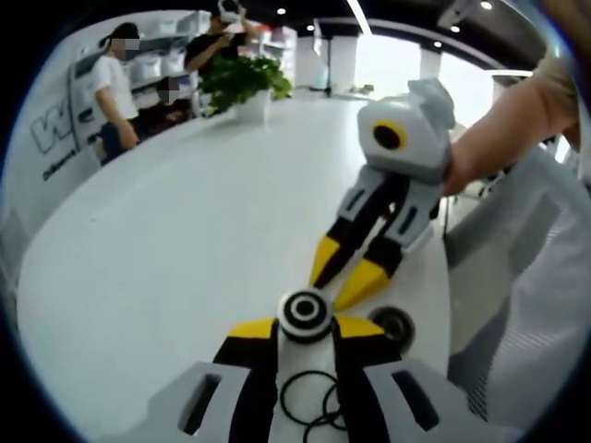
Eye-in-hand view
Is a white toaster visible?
no
